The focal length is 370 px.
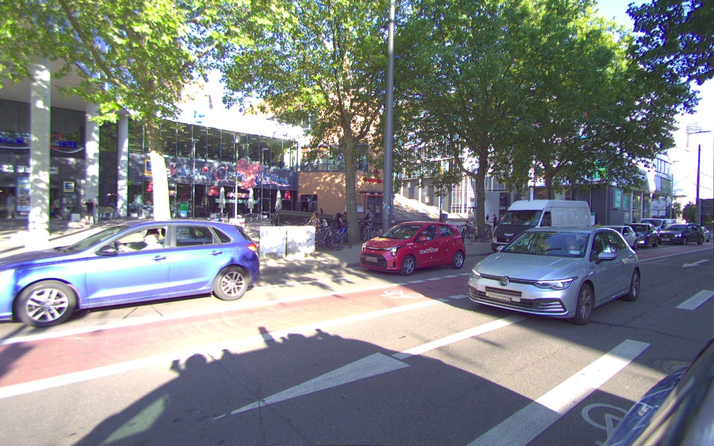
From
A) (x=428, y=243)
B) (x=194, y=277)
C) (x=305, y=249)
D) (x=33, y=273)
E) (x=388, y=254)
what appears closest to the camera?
(x=33, y=273)

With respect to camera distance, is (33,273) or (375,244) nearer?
(33,273)

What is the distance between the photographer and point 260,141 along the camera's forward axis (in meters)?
48.4

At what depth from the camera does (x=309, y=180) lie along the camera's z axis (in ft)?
151

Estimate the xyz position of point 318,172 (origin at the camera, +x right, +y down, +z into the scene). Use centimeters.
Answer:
(-411, -547, 4542)

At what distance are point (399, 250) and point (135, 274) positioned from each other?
634 cm

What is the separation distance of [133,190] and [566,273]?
38.7 meters

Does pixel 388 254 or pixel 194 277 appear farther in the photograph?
pixel 388 254

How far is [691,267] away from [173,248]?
15.7m

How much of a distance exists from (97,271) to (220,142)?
47.3 meters

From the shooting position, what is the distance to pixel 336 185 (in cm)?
4506

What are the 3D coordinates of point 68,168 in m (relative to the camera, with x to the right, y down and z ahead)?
(-21.98, -3.77, 28.59)

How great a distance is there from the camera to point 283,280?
8945 mm

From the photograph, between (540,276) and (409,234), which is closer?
(540,276)

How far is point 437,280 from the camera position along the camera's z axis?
9.18 m

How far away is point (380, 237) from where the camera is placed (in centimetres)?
1091

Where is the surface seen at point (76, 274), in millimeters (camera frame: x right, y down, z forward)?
(-3966, 774, 5314)

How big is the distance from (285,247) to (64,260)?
7.34 metres

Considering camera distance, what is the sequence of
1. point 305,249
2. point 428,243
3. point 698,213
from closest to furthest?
point 428,243, point 305,249, point 698,213

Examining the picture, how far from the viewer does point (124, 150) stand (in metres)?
34.2

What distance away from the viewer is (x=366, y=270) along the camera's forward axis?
35.9 ft

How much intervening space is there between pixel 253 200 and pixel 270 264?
3380 centimetres

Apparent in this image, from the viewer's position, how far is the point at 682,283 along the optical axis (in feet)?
29.6
